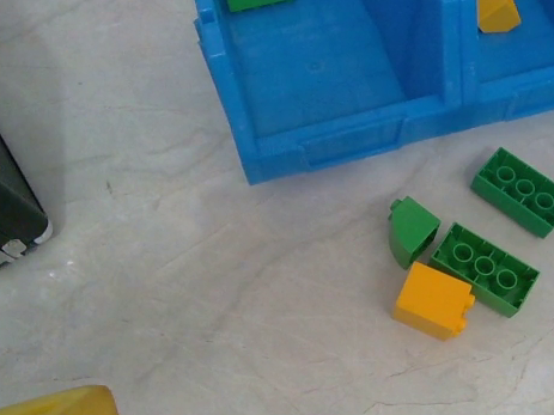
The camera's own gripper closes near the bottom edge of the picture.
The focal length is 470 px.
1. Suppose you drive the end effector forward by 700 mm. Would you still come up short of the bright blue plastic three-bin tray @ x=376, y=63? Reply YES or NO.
NO
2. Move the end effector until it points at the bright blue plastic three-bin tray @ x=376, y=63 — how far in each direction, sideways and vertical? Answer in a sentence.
Move 32 mm to the right and 27 mm up to align with the bright blue plastic three-bin tray @ x=376, y=63.
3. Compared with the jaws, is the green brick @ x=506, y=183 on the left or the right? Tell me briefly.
Going by the photo, right.
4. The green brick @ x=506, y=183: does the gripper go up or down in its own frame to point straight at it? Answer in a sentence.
In gripper coordinates, the vertical direction toward the green brick @ x=506, y=183 is down.
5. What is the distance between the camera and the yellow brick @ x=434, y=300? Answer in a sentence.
I'd say 284 mm.
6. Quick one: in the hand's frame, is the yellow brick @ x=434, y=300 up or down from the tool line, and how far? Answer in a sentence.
The gripper's vertical error to the yellow brick @ x=434, y=300, expressed in its own frame, is 89 mm down.
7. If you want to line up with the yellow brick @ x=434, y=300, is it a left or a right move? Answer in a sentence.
The answer is right.
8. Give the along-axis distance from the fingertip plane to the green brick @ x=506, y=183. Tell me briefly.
Around 242 mm forward.
